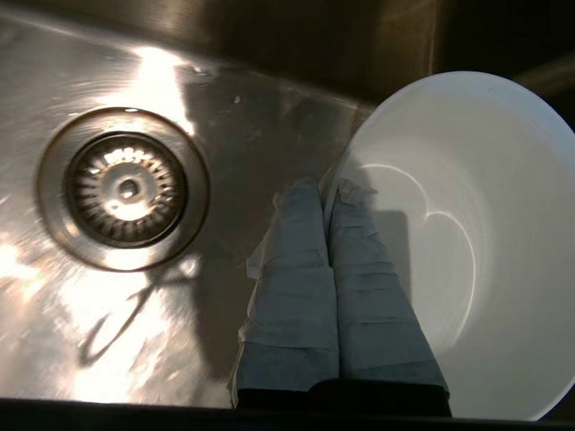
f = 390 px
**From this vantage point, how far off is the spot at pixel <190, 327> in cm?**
29.3 cm.

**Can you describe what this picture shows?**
My two tape-wrapped gripper fingers are over a metal sink, with a round drain on the left and a white round container on the right.

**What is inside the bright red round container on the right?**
The round container on the right is white, not red, and it looks empty.

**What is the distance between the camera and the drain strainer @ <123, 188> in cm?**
27.6 cm from the camera.

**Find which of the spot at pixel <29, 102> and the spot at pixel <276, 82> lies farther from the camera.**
Farther: the spot at pixel <276, 82>

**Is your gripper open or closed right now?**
Closed, or very nearly closed

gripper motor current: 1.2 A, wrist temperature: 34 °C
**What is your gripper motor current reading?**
1.2 A

